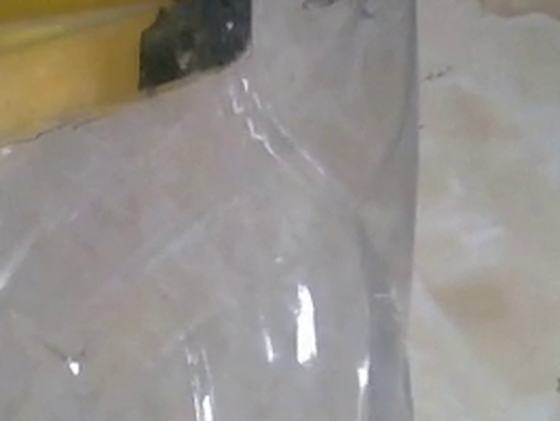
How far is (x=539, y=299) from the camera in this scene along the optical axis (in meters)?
0.293

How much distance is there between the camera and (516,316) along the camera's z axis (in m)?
0.295

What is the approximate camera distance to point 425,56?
326 mm

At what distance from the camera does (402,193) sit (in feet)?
1.039

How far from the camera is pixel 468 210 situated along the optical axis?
30.9 cm

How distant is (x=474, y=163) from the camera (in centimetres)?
31.1

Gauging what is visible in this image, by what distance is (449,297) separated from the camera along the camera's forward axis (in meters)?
0.307

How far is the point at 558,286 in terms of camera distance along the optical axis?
291 mm

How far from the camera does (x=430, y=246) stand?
31.3cm
